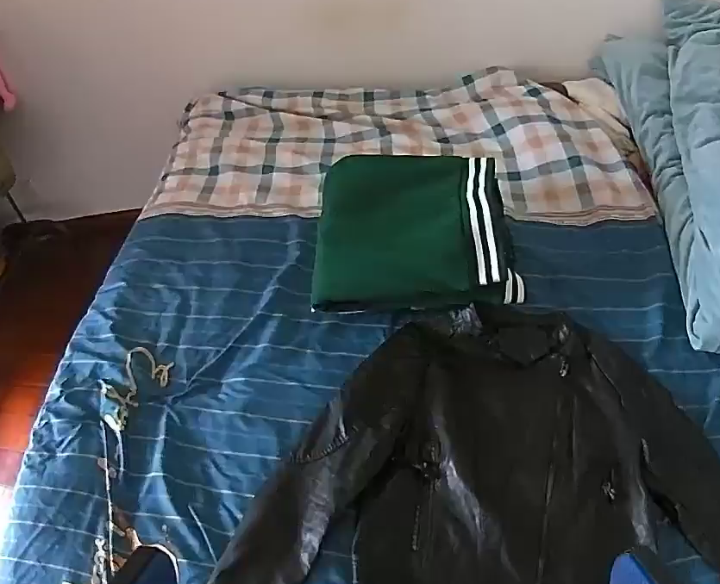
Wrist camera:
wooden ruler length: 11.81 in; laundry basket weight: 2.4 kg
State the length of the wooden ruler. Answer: The wooden ruler is 11.81 in long.
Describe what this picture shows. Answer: A bed with a checked and striped blue cover holds a folded garment and a shiny jacket laid out flat, with light blue bedding at the right.
Report the depth value at the folded green garment at [409, 232]. [mm] Just the number. Answer: 766
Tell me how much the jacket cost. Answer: Can't tell from the photo.
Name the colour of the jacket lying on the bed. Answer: Black
How far away from the viewer does pixel [547, 68] sit in mm? Just the number. Answer: 1191
